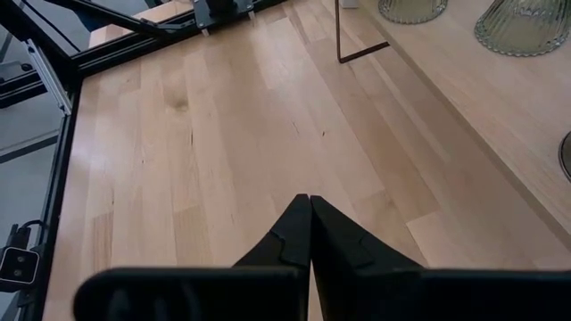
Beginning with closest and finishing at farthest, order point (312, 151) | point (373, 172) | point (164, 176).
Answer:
point (373, 172) → point (312, 151) → point (164, 176)

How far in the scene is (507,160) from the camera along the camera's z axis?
0.669ft

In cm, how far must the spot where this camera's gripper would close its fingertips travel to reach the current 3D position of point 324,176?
28.4

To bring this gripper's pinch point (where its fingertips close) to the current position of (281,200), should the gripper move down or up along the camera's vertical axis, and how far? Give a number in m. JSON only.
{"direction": "down", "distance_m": 0.035}

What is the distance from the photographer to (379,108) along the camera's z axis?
0.43m

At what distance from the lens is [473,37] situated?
270 mm

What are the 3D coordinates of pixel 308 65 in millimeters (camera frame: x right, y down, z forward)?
(45, -166, 508)

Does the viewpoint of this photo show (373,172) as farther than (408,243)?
Yes

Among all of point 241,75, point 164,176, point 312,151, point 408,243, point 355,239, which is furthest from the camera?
point 241,75

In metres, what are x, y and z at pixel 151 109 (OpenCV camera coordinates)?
(-0.246, -0.094, 0.536)

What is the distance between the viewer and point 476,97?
235mm

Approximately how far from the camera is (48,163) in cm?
51.9

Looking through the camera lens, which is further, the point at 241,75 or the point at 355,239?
the point at 241,75

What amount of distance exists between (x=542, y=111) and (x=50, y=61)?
0.78 m

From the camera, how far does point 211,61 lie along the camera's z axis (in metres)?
0.57

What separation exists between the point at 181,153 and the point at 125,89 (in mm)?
240

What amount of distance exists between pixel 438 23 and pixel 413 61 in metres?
0.06

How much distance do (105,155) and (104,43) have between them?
0.31 metres

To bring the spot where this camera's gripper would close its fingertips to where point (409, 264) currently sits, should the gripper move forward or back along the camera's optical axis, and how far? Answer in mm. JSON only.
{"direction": "back", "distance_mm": 48}

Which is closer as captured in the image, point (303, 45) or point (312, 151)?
point (312, 151)

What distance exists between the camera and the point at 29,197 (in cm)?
48.3

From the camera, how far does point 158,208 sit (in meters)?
0.42

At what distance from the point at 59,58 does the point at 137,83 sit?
0.583ft

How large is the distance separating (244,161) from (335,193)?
143 millimetres

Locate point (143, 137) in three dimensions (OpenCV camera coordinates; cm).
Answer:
(-24.4, -3.8, 50.2)

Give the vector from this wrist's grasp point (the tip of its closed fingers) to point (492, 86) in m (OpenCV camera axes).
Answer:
(0.165, -0.080, 0.129)

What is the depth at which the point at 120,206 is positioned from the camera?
436 mm
